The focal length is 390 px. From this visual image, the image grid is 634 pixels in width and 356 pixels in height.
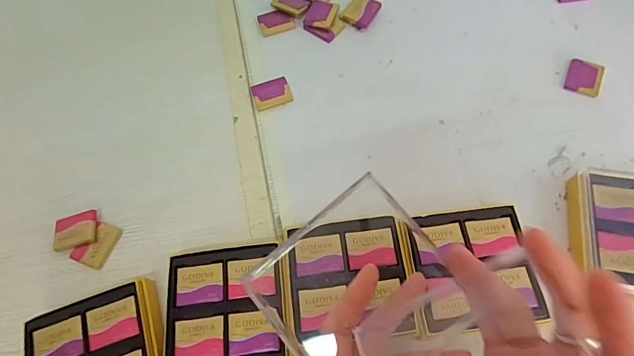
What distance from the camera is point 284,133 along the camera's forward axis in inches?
15.81

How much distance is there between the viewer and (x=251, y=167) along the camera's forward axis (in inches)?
15.29

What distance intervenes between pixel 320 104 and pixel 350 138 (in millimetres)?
53

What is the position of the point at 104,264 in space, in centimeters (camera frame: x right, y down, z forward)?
(-19.5, 8.0, 36.0)

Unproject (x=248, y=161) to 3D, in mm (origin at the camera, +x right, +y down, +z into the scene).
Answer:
(-69, -17, 392)

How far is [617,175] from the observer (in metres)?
0.32

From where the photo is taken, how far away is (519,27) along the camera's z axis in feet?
1.42

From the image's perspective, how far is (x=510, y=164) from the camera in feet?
1.21

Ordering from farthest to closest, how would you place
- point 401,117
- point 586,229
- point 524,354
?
point 401,117 > point 586,229 > point 524,354

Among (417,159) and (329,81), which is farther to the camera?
(329,81)

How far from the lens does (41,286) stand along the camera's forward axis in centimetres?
36.1

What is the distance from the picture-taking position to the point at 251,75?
0.43m

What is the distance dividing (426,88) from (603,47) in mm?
201

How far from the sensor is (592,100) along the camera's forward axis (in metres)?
0.39

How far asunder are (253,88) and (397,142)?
0.16m

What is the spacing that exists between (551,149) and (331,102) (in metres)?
0.22

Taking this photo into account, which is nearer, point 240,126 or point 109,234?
point 109,234

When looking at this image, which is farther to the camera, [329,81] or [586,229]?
[329,81]

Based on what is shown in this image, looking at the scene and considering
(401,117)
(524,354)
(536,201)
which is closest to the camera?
(524,354)

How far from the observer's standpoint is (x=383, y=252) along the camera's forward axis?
1.036 feet

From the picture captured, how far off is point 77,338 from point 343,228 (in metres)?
0.23

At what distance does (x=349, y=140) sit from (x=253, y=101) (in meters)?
0.11

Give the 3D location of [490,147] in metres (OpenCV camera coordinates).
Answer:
(0.171, -0.030, 0.379)
